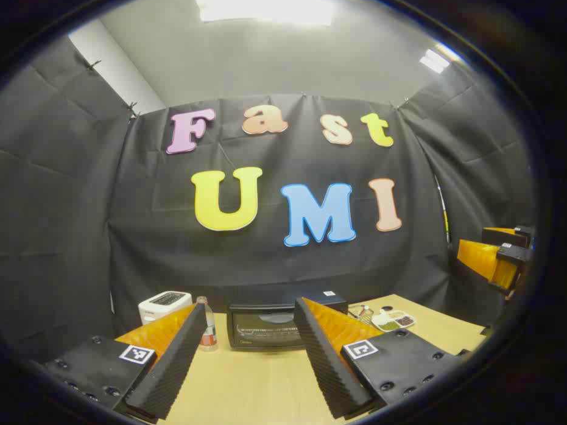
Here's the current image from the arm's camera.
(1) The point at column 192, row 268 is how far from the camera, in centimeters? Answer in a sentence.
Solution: Seen from the camera, the point at column 192, row 268 lies at a depth of 81 centimeters.
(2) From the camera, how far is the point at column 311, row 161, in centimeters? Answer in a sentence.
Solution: The z-distance from the camera to the point at column 311, row 161 is 101 centimeters.
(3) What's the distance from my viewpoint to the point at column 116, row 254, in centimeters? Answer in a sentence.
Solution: The z-distance from the camera to the point at column 116, row 254 is 71 centimeters.
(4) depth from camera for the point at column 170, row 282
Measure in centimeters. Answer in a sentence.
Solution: The point at column 170, row 282 appears at a camera distance of 77 centimeters.
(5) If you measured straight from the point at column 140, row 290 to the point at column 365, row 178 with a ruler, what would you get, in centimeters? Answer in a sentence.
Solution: The distance separating the point at column 140, row 290 and the point at column 365, row 178 is roughly 140 centimeters.
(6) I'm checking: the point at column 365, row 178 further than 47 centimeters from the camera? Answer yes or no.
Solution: yes
